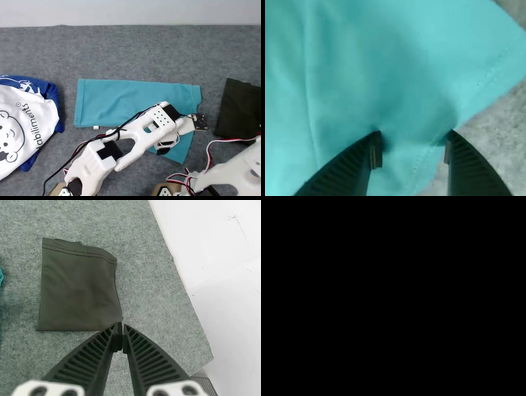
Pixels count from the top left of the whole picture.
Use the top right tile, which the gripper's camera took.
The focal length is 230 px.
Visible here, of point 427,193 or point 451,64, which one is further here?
point 427,193

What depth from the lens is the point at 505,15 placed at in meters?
0.097

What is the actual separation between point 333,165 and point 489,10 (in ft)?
0.303

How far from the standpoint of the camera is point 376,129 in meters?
0.124

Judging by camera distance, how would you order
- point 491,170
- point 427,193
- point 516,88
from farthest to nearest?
1. point 427,193
2. point 516,88
3. point 491,170

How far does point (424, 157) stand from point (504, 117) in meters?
0.047

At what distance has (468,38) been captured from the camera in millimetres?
99

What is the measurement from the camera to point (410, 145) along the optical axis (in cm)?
12.4

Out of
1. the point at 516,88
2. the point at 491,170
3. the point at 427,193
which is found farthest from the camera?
the point at 427,193

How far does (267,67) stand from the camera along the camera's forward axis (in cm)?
10.9

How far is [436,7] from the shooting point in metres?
0.094

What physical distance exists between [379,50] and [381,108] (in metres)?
0.031

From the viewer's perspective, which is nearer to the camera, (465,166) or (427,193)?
(465,166)

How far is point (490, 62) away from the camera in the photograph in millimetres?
102

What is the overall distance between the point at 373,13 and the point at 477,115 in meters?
0.071

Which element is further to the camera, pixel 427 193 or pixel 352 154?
pixel 427 193

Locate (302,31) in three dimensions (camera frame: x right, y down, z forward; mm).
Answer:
(-42, -30, 103)

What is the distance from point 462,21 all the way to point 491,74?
0.028 m

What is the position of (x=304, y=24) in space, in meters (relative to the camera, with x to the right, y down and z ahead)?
(-0.040, -0.032, 0.101)

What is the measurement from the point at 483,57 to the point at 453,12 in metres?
0.024

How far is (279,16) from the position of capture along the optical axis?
100 millimetres

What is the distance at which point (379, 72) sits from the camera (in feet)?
0.360

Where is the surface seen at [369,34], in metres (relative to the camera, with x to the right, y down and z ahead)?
(-0.012, -0.028, 0.102)
